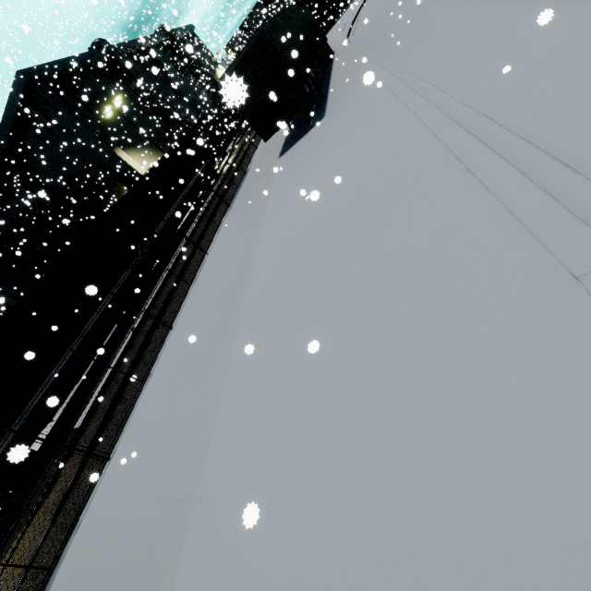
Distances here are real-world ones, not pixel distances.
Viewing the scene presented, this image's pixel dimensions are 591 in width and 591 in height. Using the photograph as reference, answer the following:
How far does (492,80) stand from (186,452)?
9326 millimetres

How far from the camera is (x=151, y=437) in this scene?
6734mm

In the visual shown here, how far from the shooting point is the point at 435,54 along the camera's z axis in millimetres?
8523

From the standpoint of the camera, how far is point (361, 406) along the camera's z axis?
323 cm

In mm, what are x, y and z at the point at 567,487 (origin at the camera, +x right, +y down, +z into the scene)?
(1734, 1222, 1884)

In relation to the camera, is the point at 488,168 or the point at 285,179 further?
the point at 285,179

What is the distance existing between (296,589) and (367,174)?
6.63 m

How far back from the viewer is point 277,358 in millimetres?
4785

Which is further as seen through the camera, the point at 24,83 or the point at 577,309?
the point at 24,83

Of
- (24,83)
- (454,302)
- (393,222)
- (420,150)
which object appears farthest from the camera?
(24,83)

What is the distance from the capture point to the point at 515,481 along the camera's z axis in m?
2.06

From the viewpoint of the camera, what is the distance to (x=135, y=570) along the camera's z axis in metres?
4.74

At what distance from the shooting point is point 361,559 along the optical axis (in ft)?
7.95

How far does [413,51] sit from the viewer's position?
399 inches

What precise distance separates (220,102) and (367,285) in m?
57.2

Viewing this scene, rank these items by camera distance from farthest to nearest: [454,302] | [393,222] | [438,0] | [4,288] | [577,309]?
[4,288] > [438,0] > [393,222] > [454,302] > [577,309]

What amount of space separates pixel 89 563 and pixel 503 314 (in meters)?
8.01

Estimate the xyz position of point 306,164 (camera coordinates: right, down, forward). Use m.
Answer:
(0.36, -4.47, 10.11)

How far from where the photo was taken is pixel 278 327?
5320 millimetres

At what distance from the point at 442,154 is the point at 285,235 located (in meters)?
3.90

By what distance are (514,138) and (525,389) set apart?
3.81 m

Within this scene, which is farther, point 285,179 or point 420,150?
point 285,179

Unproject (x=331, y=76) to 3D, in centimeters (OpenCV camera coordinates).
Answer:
(205, -1262, 1700)
